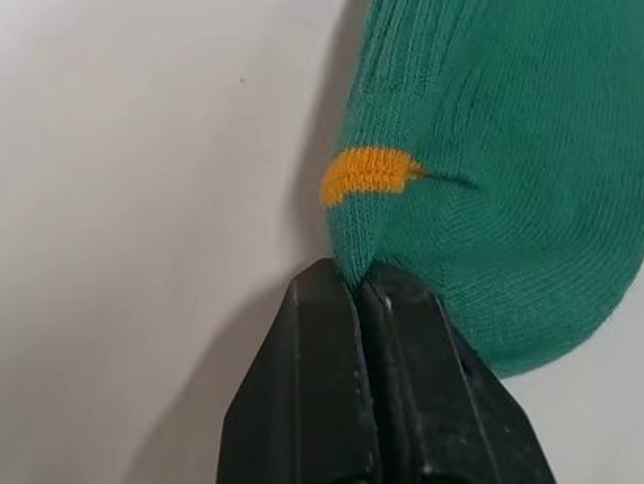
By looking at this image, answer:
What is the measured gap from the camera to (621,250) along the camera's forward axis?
0.398 feet

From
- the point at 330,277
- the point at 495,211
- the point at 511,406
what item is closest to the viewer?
the point at 511,406

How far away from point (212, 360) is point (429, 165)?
49 millimetres

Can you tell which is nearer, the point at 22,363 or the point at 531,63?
the point at 22,363

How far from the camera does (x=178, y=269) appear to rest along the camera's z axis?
9.5cm

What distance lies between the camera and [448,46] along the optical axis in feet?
0.367

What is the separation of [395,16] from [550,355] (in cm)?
6.5

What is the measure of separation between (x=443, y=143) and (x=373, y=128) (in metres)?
0.016

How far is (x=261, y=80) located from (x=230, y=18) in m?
0.014

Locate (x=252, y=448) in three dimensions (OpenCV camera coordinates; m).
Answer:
(-0.007, 0.020, 0.062)

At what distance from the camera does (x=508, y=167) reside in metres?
0.116

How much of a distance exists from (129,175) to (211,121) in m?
0.017

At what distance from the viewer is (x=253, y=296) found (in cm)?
9.7

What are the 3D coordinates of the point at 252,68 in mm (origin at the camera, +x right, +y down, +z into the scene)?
(-13, -31, 110)

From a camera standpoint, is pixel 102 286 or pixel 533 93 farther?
pixel 533 93

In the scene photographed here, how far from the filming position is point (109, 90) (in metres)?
0.100

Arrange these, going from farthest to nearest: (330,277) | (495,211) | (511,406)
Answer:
(495,211)
(330,277)
(511,406)

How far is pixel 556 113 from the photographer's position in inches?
4.90

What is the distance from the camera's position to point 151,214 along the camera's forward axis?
0.096 meters

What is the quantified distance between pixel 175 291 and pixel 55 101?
3.6cm

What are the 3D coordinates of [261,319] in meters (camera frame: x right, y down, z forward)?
(-0.009, 0.012, 0.097)

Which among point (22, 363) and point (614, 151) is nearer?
point (22, 363)

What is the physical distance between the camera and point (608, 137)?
130mm
